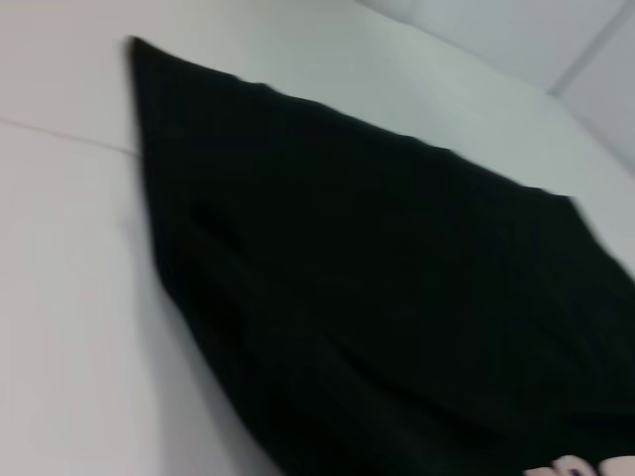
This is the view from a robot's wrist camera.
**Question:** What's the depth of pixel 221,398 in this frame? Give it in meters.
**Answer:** Approximately 0.256 m

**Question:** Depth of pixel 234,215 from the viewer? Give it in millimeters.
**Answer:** Approximately 352 mm

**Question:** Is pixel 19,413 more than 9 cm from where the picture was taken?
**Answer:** Yep

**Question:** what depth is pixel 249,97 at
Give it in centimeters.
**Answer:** Approximately 47.9 cm

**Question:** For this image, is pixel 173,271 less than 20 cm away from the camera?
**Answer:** Nope

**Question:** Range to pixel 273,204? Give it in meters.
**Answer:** Approximately 0.382 m

